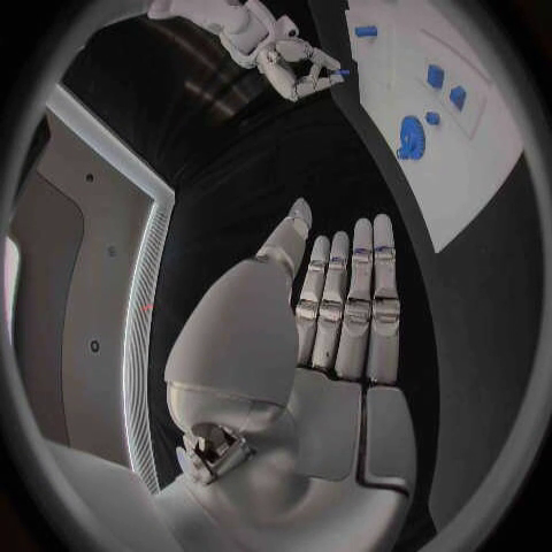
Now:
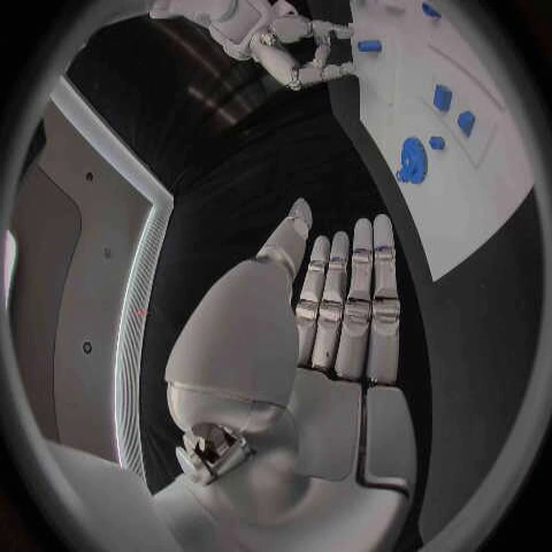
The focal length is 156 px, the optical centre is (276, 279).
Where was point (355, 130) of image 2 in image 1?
[355, 113]
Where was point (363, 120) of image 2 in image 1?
[363, 102]
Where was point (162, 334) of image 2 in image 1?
[168, 328]
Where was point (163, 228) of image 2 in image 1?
[166, 223]
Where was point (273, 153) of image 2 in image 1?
[272, 141]
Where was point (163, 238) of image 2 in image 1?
[166, 234]
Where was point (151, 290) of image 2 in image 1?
[156, 285]
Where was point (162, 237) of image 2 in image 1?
[165, 232]
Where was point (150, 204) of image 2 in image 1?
[151, 200]
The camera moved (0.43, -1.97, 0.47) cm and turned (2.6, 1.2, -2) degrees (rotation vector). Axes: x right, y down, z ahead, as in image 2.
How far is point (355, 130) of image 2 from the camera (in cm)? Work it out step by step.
In image 1: (355, 113)
Lens distortion: too large to triangulate
Depth by eye ≈ 38.4 cm
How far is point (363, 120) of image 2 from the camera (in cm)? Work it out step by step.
In image 1: (363, 102)
Lens distortion: too large to triangulate
Depth by eye ≈ 30.0 cm
